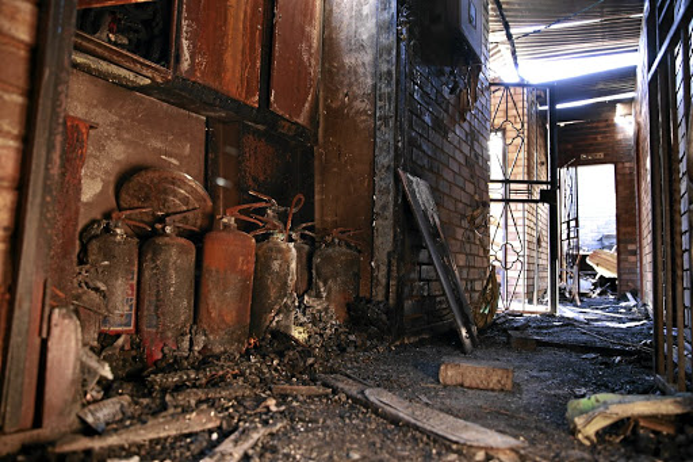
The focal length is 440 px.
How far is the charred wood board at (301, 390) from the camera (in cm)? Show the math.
Edge pixels: (271, 390), (331, 391)
True size ≈ 36.3 cm
Size in the image = √((331 - 271)² + (391 - 390)²) = 60 px
Depth = focal length × true size / size in the image = 440 × 36.3 / 60 = 266.2 cm
